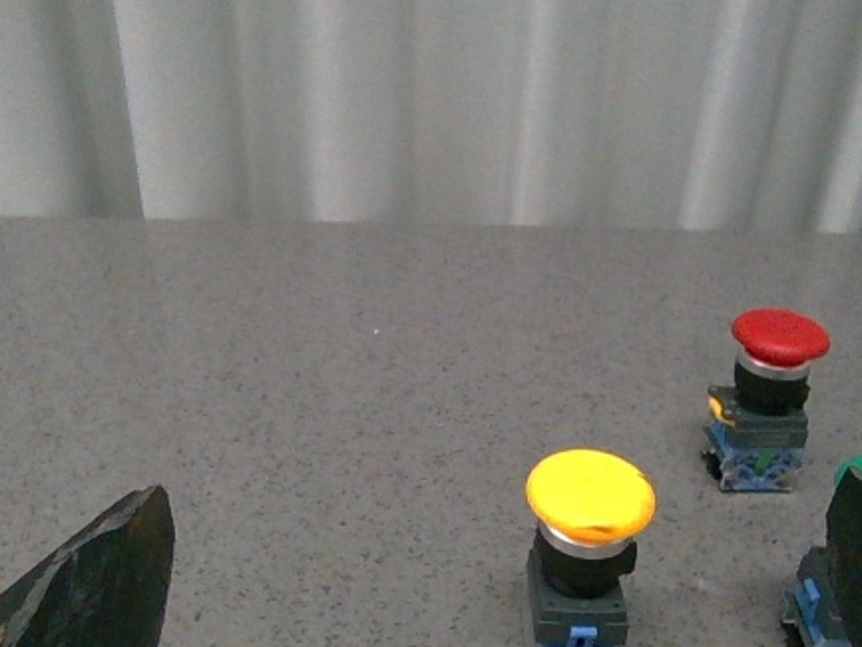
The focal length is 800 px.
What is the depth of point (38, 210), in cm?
67.1
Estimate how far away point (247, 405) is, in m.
0.416
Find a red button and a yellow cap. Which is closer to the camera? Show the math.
Red button: pixel (779, 337), depth ≈ 32.3 cm
Yellow cap: pixel (588, 494), depth ≈ 23.8 cm
Comparison: 23.8 < 32.3
Answer: yellow cap
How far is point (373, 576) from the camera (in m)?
0.310
